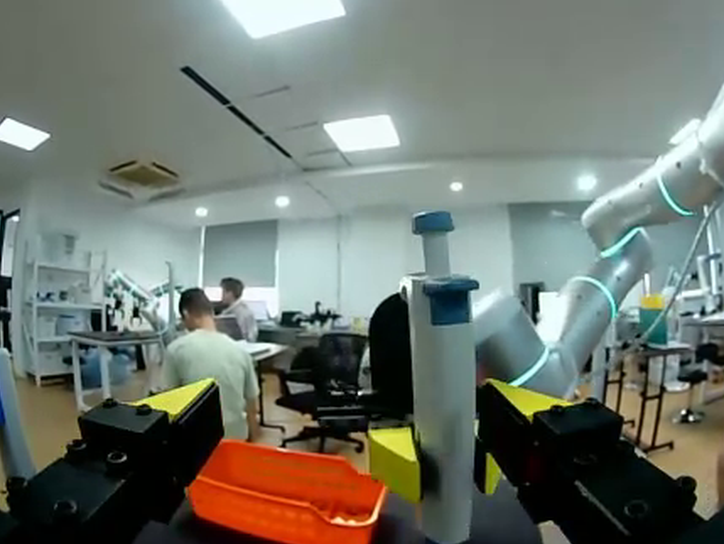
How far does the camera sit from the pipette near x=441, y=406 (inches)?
4.9in
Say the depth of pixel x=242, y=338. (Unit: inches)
110.8in
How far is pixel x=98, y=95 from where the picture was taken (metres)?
1.949m
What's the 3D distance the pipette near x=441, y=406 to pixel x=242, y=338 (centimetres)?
291.8cm
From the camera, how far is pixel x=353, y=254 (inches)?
212.9in
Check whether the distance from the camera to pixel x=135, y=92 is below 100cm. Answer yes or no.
no
